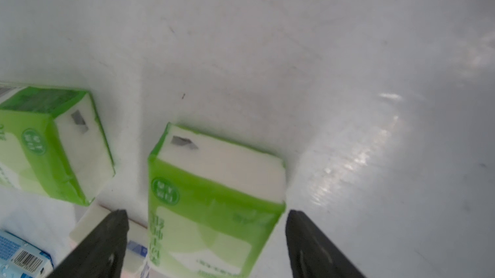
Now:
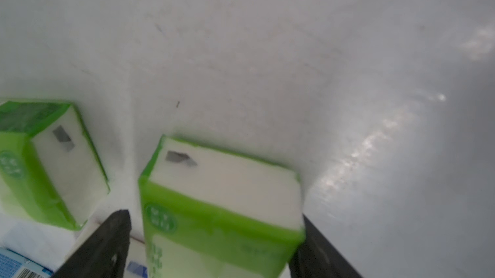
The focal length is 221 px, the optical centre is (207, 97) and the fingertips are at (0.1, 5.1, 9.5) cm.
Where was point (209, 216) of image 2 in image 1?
[207, 189]
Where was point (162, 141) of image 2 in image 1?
[168, 127]
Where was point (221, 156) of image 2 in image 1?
[219, 143]
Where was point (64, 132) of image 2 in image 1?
[80, 117]
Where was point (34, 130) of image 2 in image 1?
[56, 112]
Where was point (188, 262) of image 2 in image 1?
[186, 232]
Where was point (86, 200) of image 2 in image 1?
[95, 179]
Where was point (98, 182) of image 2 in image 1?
[105, 165]
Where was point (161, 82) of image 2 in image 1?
[169, 76]
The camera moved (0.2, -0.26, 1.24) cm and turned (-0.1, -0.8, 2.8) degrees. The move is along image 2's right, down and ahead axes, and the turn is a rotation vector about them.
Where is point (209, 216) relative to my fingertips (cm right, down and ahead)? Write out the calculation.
In image 1: (207, 189)
Lens distortion: small
Without the rotation = (207, 189) rotated by (0.1, 0.8, -2.8) degrees = (215, 188)
Shift in y = 188 - 216 = -28 px
Pixels from centre = 188 - 97 = 91 px
Depth = (focal length * move down - pixels from centre * move ahead) / shift = (221 * (-0.26) - 91 * 1.24) / (-28) = (-57.46 - 112.84) / (-28) = -170.3 / (-28) = 6.1 cm
Right of the camera: about 0.0 cm
Down from the camera: about 3.0 cm
From the fingertips = (right, down, depth) - fingertips = (0.0, 3.0, 6.1) - (0.1, 5.1, 9.5) = (-0.1, -2.1, -3.4) cm
Would the fingertips close on that exact spot? no
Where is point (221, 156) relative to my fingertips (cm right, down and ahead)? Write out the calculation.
In image 1: (219, 143)
Lens distortion: small
Without the rotation = (219, 143) rotated by (0.1, 0.8, -2.8) degrees = (224, 142)
Shift in y = 142 - 156 = -14 px
Pixels from centre = 142 - 97 = 45 px
Depth = (focal length * move down - pixels from centre * move ahead) / shift = (221 * (-0.26) - 45 * 1.24) / (-14) = (-57.46 - 55.8) / (-14) = -113.26 / (-14) = 8.1 cm
Right of the camera: about 0.5 cm
Down from the camera: about 2.0 cm
From the fingertips = (right, down, depth) - fingertips = (0.5, 2.0, 8.1) - (0.1, 5.1, 9.5) = (0.4, -3.1, -1.4) cm
Would the fingertips close on that exact spot? no
